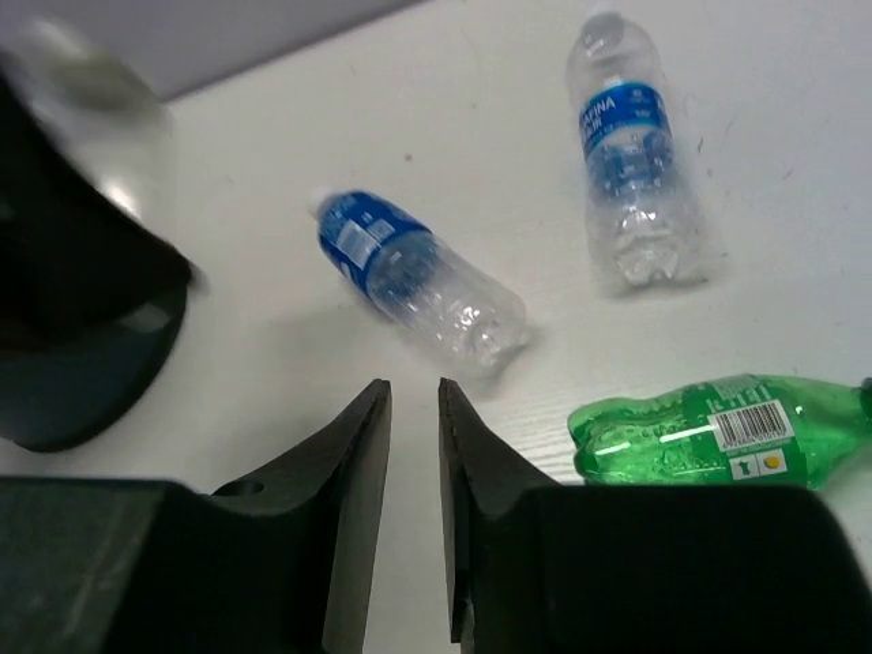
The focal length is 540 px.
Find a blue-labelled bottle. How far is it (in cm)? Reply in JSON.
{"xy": [458, 309], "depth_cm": 34.2}
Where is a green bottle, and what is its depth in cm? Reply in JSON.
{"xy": [750, 428], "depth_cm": 23.5}
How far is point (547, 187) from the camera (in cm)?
40.6
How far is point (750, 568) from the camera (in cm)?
3.0
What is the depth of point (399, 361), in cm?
38.6
